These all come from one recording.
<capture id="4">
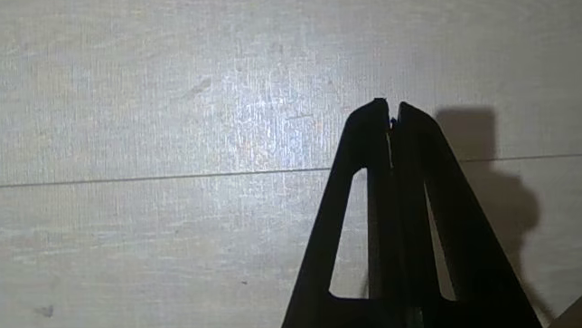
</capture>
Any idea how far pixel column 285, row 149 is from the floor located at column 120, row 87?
169 mm

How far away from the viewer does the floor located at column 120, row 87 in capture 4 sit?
576 mm

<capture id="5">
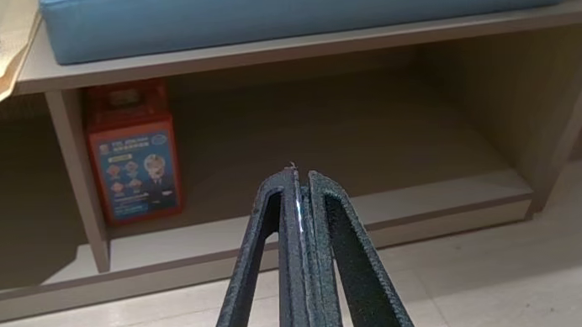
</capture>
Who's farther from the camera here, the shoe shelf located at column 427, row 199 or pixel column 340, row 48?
the shoe shelf located at column 427, row 199

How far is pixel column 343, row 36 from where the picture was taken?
741 mm

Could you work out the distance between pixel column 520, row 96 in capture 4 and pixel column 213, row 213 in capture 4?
313 mm

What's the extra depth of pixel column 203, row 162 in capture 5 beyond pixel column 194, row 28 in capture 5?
388 mm

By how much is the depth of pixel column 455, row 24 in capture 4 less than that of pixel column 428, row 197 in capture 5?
476 mm

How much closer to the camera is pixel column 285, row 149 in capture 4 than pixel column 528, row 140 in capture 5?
478 mm

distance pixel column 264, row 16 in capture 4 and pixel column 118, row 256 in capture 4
270 mm

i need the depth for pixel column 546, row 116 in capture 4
542 mm

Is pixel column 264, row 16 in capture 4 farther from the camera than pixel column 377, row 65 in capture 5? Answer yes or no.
no

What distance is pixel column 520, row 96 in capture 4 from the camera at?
544 mm

